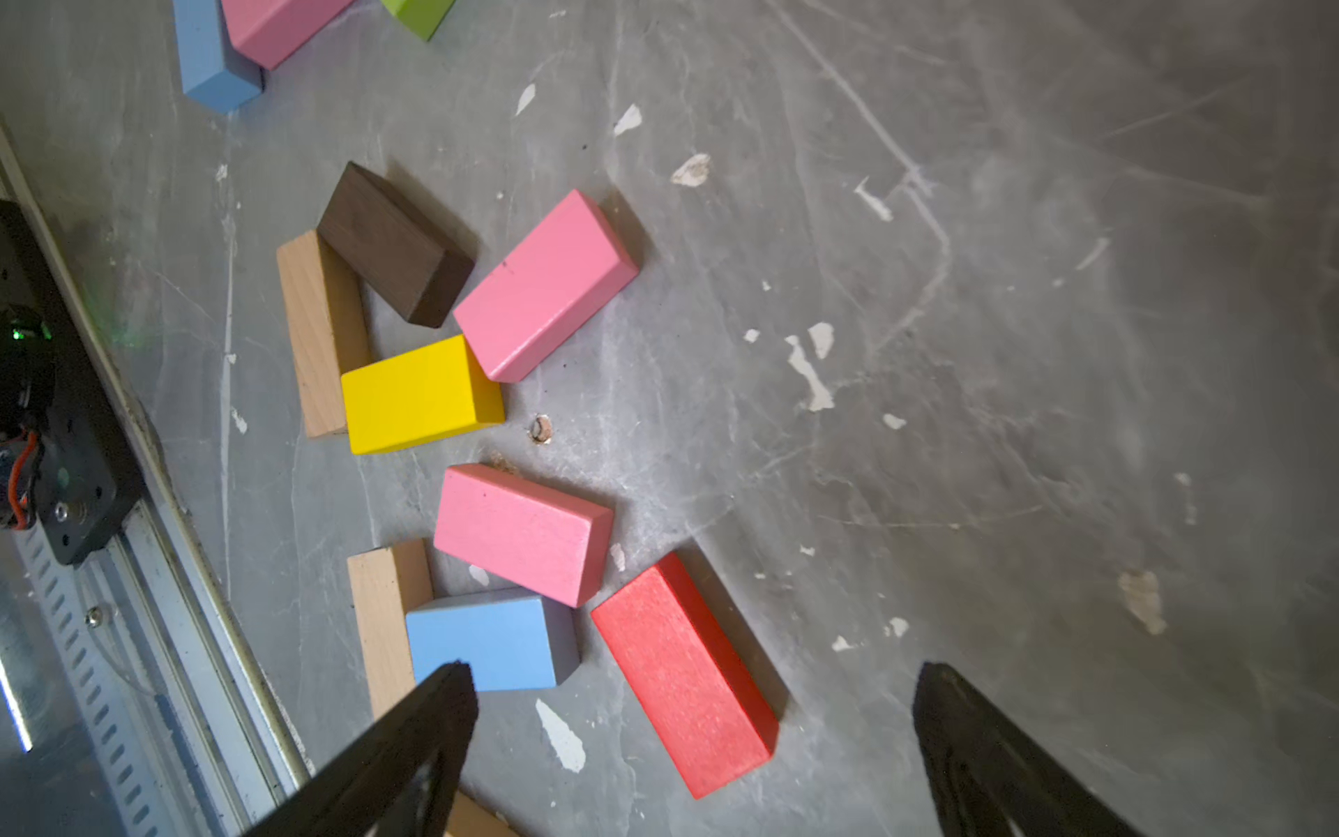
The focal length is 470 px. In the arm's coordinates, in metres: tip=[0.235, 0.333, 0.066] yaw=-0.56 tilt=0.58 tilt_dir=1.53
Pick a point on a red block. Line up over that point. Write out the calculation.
Red block: pixel (685, 672)
Where the gripper would land: (742, 595)
Error right in the image ~ -0.015 m
Error up in the image ~ -0.019 m
Image right, in the arm's axes = (cos(yaw), sin(yaw)) = (cos(-0.56), sin(-0.56)) = (0.847, -0.531)
Image up, in the arm's axes = (-sin(yaw), cos(yaw)) = (0.531, 0.847)
Move = error right * image right + error up * image up = -0.015 * (0.847, -0.531) + (-0.019) * (0.531, 0.847) = (-0.023, -0.008) m
New position = tip + move = (0.235, 0.333) + (-0.023, -0.008) = (0.212, 0.325) m
Distance to move = sqrt((-0.023)**2 + (-0.008)**2) = 0.024 m
Lined up before moving (within 0.02 m)? 0.024 >= 0.02, so no
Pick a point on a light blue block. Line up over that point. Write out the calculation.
Light blue block: pixel (509, 632)
Where the gripper would land: (742, 595)
Error right in the image ~ -0.079 m
Error up in the image ~ -0.017 m
Image right, in the arm's axes = (cos(yaw), sin(yaw)) = (cos(-0.56), sin(-0.56)) = (0.847, -0.531)
Image up, in the arm's axes = (-sin(yaw), cos(yaw)) = (0.531, 0.847)
Move = error right * image right + error up * image up = -0.079 * (0.847, -0.531) + (-0.017) * (0.531, 0.847) = (-0.076, 0.028) m
New position = tip + move = (0.235, 0.333) + (-0.076, 0.028) = (0.159, 0.361) m
Distance to move = sqrt((-0.076)**2 + 0.028**2) = 0.081 m
Lined up before moving (within 0.02 m)? 0.081 >= 0.02, so no
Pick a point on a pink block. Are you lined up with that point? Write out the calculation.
Pink block: pixel (569, 266)
Where the gripper would land: (742, 595)
Error right in the image ~ -0.054 m
Error up in the image ~ 0.099 m
Image right, in the arm's axes = (cos(yaw), sin(yaw)) = (cos(-0.56), sin(-0.56)) = (0.847, -0.531)
Image up, in the arm's axes = (-sin(yaw), cos(yaw)) = (0.531, 0.847)
Move = error right * image right + error up * image up = -0.054 * (0.847, -0.531) + 0.099 * (0.531, 0.847) = (0.007, 0.113) m
New position = tip + move = (0.235, 0.333) + (0.007, 0.113) = (0.242, 0.446) m
Distance to move = sqrt(0.007**2 + 0.113**2) = 0.113 m
Lined up (within 0.02 m)? 0.113 >= 0.02, so no
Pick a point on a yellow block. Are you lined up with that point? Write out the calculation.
Yellow block: pixel (425, 396)
Where the gripper would land: (742, 595)
Error right in the image ~ -0.115 m
Error up in the image ~ 0.060 m
Image right, in the arm's axes = (cos(yaw), sin(yaw)) = (cos(-0.56), sin(-0.56)) = (0.847, -0.531)
Image up, in the arm's axes = (-sin(yaw), cos(yaw)) = (0.531, 0.847)
Move = error right * image right + error up * image up = -0.115 * (0.847, -0.531) + 0.060 * (0.531, 0.847) = (-0.066, 0.112) m
New position = tip + move = (0.235, 0.333) + (-0.066, 0.112) = (0.169, 0.445) m
Distance to move = sqrt((-0.066)**2 + 0.112**2) = 0.130 m
Lined up (within 0.02 m)? 0.130 >= 0.02, so no
